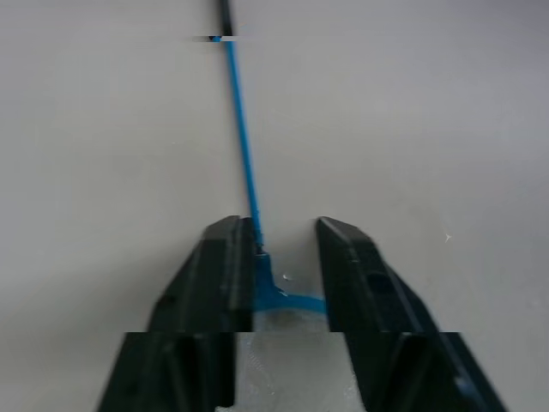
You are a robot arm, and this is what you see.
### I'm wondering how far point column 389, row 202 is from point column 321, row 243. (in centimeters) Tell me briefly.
Looks like 4.0 centimetres.

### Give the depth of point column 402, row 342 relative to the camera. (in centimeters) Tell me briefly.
It's roughly 6.3 centimetres from the lens.

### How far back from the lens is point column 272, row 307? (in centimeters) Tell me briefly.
Approximately 9.3 centimetres.

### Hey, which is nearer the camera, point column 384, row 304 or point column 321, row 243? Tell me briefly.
It looks like point column 384, row 304 is nearer.

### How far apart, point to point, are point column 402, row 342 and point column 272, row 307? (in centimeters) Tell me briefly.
I'd say 3.9 centimetres.

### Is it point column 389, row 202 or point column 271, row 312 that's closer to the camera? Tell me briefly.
That would be point column 271, row 312.

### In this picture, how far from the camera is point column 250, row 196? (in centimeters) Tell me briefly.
Somewhere near 11.0 centimetres.

